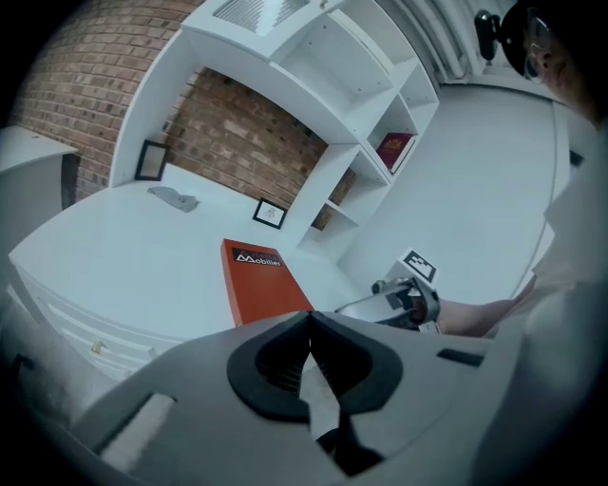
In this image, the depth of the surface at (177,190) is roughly 47 cm.
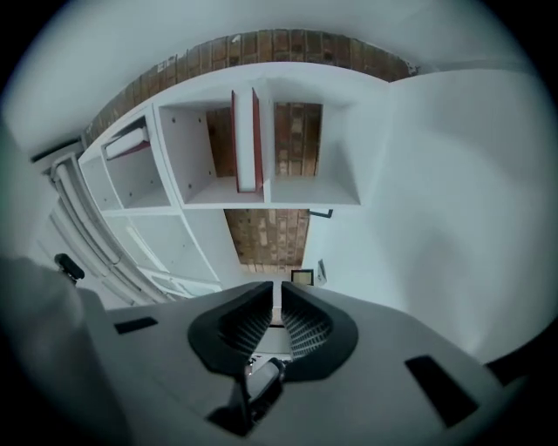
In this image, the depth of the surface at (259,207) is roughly 32 cm.
